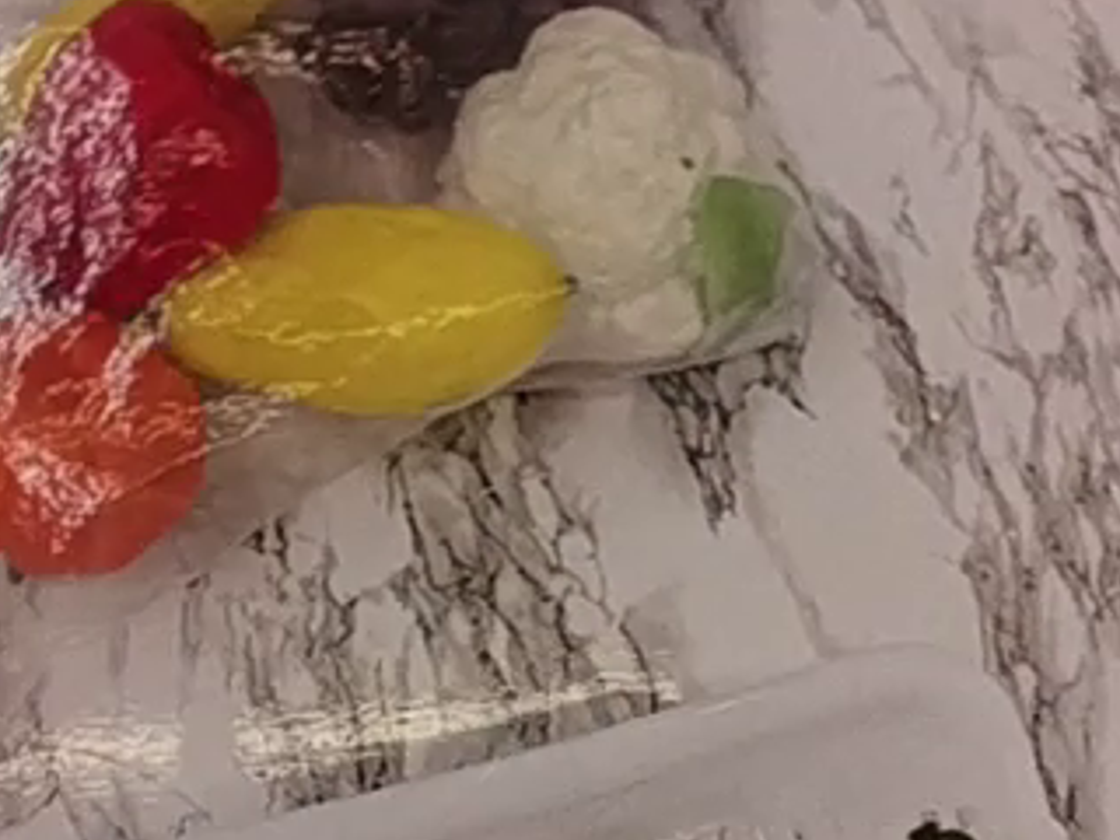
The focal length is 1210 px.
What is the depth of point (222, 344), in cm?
32.5
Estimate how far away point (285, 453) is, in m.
0.369
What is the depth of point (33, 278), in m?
0.317
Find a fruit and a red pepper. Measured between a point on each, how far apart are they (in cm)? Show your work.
Fruit: at (362, 306), depth ≈ 32.0 cm
Red pepper: at (141, 173), depth ≈ 31.5 cm
Gap across the image ≈ 7.0 cm
Depth gap = 32.0 - 31.5 = 0.5 cm
Total distance = √(gap across the image² + depth gap²) = √(7.0² + 0.5²) = 7.0 cm
